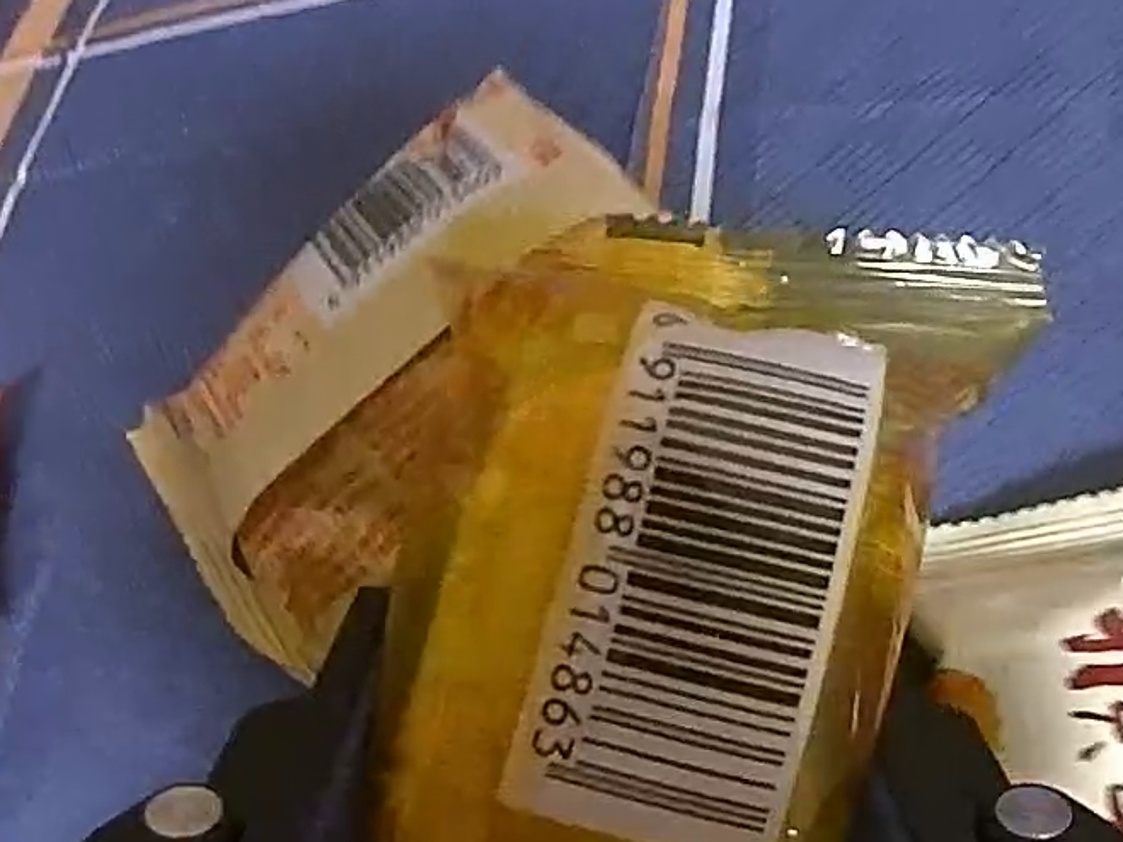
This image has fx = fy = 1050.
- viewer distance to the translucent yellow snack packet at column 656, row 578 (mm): 88
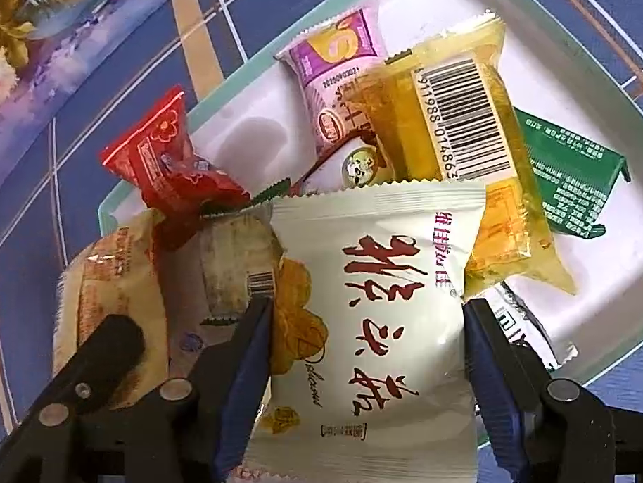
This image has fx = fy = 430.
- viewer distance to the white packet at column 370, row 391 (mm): 99
